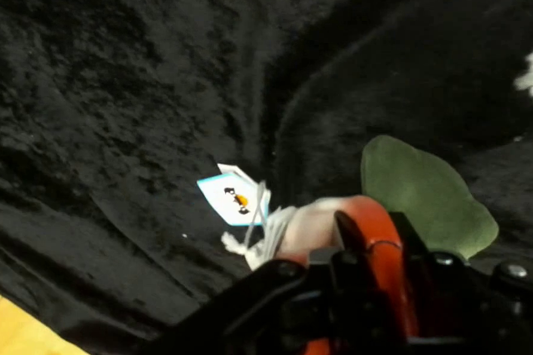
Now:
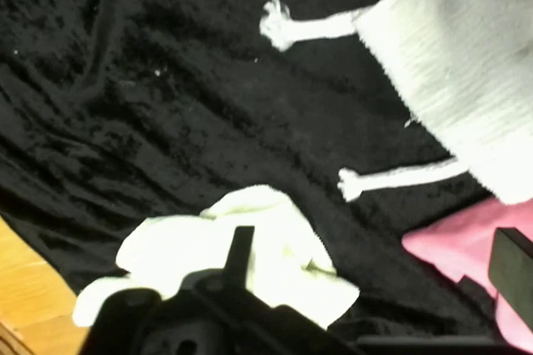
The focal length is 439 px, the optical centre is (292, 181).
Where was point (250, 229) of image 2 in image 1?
moved
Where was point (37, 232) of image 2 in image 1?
out of view
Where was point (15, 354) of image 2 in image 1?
out of view
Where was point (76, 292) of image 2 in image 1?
out of view
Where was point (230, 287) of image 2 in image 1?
on the gripper
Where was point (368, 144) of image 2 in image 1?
out of view
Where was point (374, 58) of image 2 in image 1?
out of view
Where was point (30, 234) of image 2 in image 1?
out of view
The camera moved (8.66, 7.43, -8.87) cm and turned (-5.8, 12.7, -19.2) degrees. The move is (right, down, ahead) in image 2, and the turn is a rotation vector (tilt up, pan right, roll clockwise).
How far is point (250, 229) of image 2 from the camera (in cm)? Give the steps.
Same point in image 1: it moved, so can't triangulate
Estimated depth ≈ 15.3 cm
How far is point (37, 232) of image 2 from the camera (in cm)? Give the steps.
Same point in image 1: out of view, so can't triangulate
Estimated depth ≈ 40.5 cm
